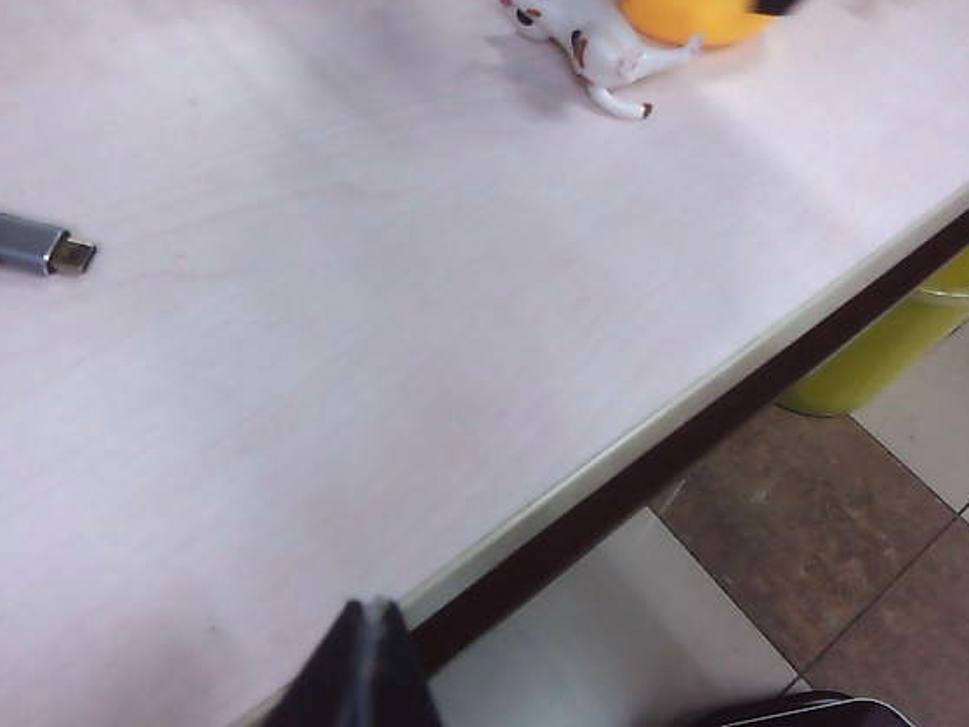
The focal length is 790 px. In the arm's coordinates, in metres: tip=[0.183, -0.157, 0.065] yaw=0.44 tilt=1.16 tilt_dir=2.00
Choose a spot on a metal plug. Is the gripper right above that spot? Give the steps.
Metal plug: pixel (13, 238)
Where the gripper would land: (386, 711)
Error right in the picture ≈ -0.088 m
Error up in the picture ≈ 0.090 m
Picture right, in the arm's axes = (cos(yaw), sin(yaw)) = (cos(0.44), sin(0.44)) = (0.905, 0.426)
Picture up, in the arm's axes = (-sin(yaw), cos(yaw)) = (-0.426, 0.905)
Move = error right × picture right + error up × picture up = -0.088 × (0.905, 0.426) + 0.090 × (-0.426, 0.905) = (-0.118, 0.044) m
Target = tip + move = (0.183, -0.157) + (-0.118, 0.044) = (0.065, -0.113) m
Distance to move = √((-0.118)² + 0.044²) = 0.126 m
Lined up (within 0.02 m)? 0.126 ≥ 0.02, so no
